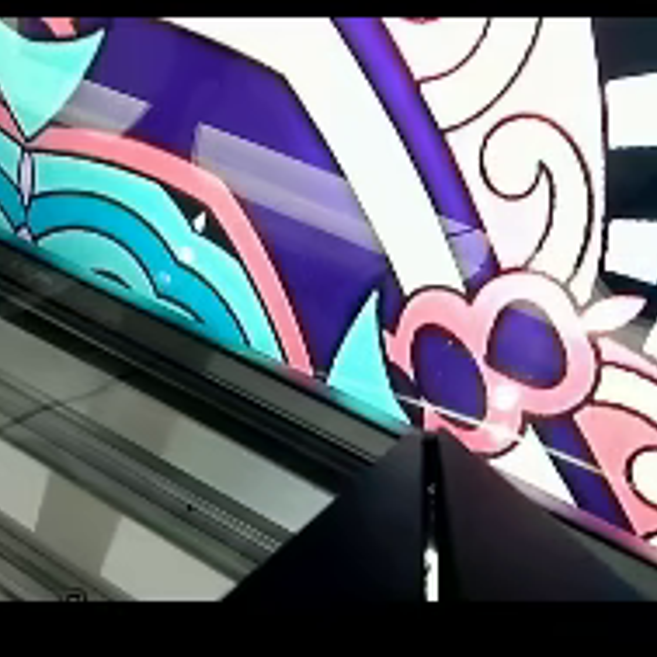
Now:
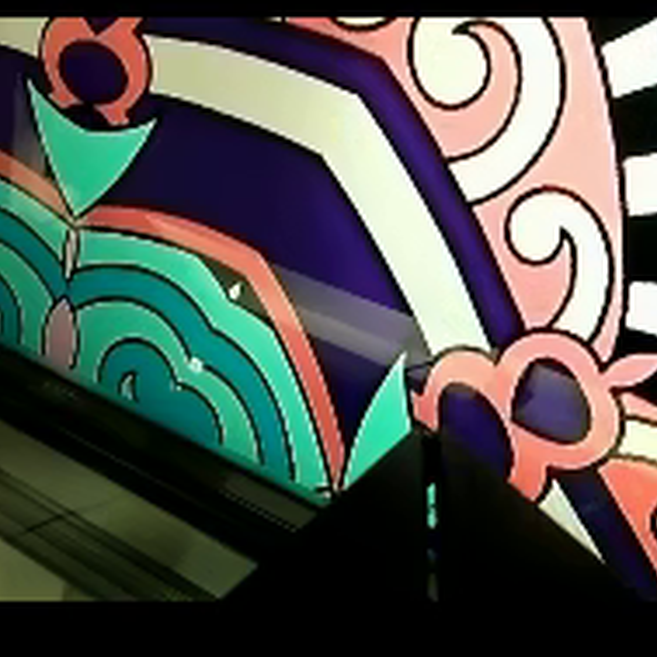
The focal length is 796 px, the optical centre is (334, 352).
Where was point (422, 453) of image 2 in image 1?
on the gripper
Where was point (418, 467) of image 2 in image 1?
on the gripper
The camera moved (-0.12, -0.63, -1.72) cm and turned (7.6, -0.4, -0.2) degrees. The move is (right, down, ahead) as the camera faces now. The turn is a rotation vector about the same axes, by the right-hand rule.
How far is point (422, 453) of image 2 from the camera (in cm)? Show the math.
In image 1: it moves with the camera, so can't triangulate
Depth: about 14.9 cm
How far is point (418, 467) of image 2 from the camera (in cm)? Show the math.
In image 1: it moves with the camera, so can't triangulate
Depth: about 14.3 cm
